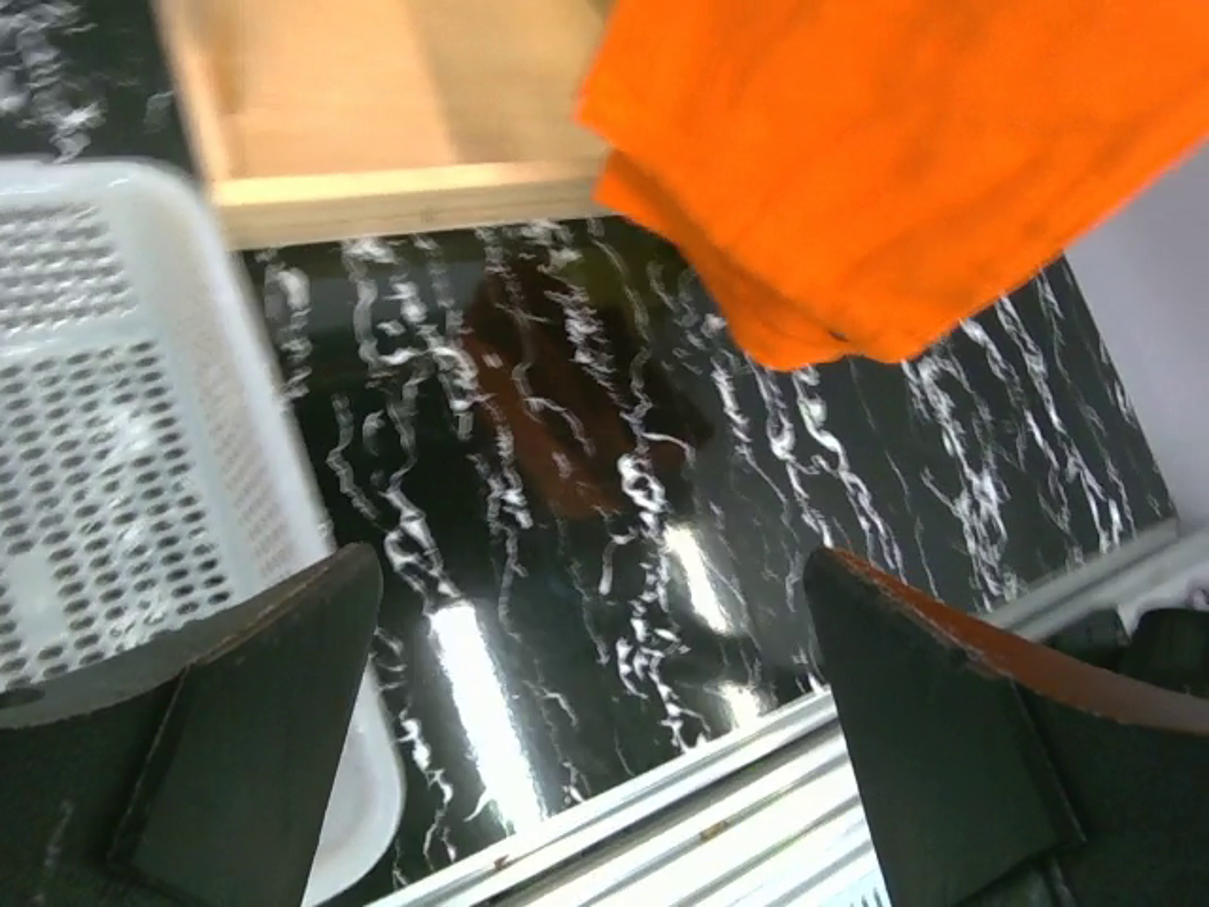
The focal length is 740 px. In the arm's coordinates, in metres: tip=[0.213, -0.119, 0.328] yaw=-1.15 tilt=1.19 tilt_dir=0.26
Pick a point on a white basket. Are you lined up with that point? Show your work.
White basket: at (157, 490)
Where the gripper would land if it went straight down: (399, 636)
Gap right in the picture ≈ -0.139 m
Gap up in the picture ≈ 0.075 m
Picture right, in the arm's axes = (cos(yaw), sin(yaw)) = (cos(-1.15), sin(-1.15)) = (0.408, -0.913)
Picture up, in the arm's axes = (-sin(yaw), cos(yaw)) = (0.913, 0.408)
Move = gap right × picture right + gap up × picture up = -0.139 × (0.408, -0.913) + 0.075 × (0.913, 0.408) = (0.012, 0.158) m
Goal = tip + move = (0.213, -0.119) + (0.012, 0.158) = (0.225, 0.039) m
Length of the move = √(0.012² + 0.158²) = 0.158 m
Lined up (within 0.02 m)? 0.158 ≥ 0.02, so no
